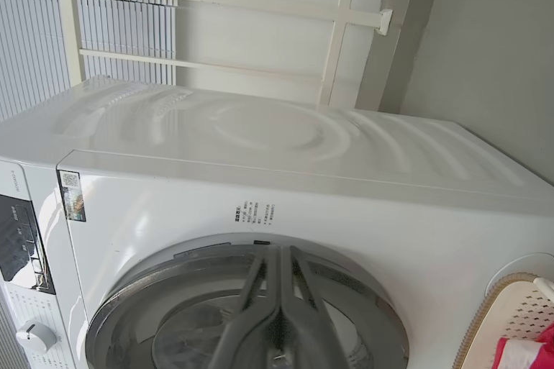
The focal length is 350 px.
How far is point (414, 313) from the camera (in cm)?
56.1
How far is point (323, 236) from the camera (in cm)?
48.2
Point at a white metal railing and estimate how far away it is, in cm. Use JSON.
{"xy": [341, 14], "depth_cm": 122.9}
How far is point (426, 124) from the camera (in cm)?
86.8
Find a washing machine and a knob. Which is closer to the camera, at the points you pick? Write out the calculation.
Washing machine: pixel (139, 182), depth ≈ 44.0 cm
Knob: pixel (37, 338), depth ≈ 59.7 cm
Compare the depths: 44.0 < 59.7
Answer: washing machine
